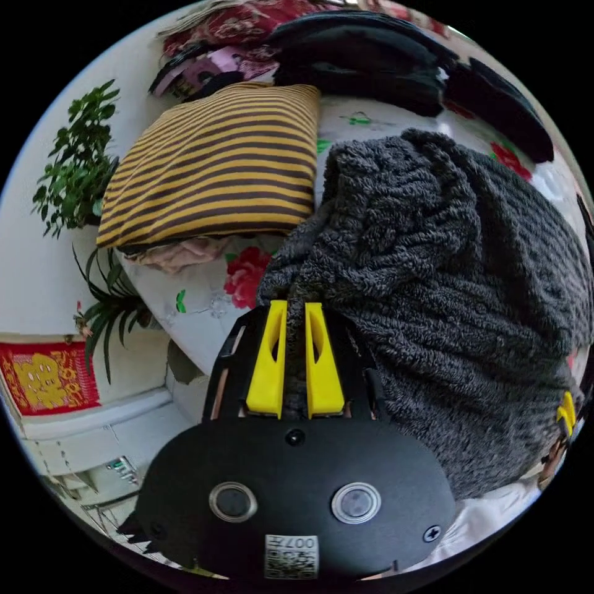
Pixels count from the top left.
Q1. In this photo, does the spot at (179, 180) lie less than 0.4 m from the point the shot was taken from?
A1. yes

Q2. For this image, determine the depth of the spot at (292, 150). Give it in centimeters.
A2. 17.5

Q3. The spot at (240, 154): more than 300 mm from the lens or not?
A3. no

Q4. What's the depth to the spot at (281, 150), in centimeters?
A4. 17.2

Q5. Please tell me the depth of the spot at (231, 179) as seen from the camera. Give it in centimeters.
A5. 17.1

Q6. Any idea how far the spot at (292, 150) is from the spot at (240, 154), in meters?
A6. 0.068

